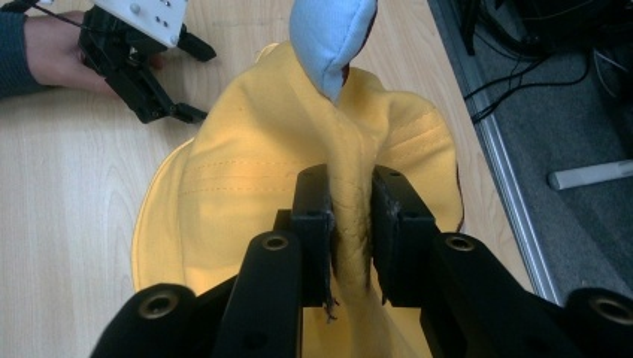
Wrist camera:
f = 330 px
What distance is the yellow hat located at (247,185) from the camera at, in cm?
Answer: About 13.5 centimeters from the camera.
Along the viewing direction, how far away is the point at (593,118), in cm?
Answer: 141.2 centimeters, roughly.
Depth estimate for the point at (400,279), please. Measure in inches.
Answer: Somewhere near 3.1 inches.
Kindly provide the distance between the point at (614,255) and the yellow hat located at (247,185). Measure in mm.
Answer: Around 1654 millimeters, point to point.
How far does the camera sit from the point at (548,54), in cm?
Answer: Estimated at 141.8 centimeters.
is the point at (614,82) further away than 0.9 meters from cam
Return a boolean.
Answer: true
